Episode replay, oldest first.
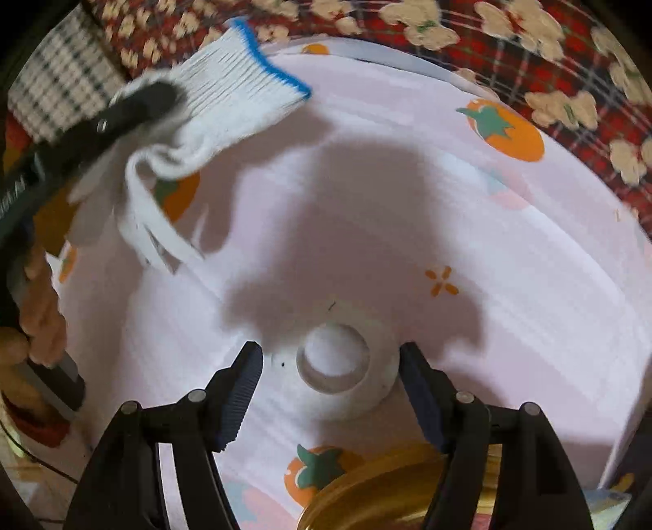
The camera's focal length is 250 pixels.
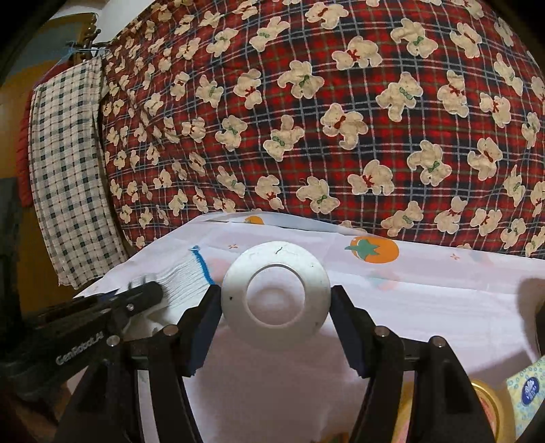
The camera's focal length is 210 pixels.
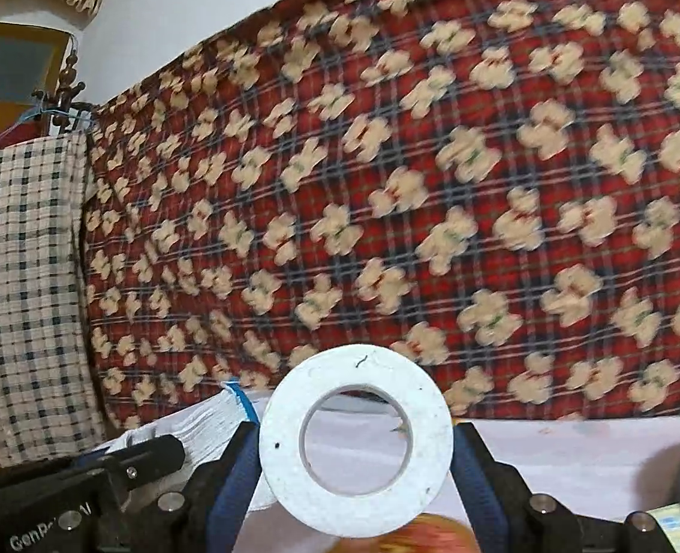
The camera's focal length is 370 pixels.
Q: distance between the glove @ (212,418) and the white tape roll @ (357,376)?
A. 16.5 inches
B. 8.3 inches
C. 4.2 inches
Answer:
C
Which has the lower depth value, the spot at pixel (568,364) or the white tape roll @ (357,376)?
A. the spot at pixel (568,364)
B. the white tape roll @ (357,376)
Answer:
B
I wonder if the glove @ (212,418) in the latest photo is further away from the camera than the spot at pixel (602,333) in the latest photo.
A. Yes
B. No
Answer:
B
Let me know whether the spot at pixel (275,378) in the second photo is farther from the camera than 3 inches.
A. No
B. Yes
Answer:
B
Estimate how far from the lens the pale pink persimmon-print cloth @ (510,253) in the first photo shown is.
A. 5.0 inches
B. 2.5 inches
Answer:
A
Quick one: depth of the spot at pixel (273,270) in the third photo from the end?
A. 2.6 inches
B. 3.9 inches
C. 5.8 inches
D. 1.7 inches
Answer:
C
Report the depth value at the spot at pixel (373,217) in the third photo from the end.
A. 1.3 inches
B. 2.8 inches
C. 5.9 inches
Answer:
C
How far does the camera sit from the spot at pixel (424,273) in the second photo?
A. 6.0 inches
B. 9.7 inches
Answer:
B
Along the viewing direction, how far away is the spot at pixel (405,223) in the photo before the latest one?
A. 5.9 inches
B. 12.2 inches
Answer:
B
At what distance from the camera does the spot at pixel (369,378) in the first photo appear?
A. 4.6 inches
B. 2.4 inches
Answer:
A
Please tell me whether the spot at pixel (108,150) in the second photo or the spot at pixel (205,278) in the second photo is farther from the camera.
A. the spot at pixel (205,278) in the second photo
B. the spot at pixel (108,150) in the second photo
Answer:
B
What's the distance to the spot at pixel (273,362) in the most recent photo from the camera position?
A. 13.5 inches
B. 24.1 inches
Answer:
B
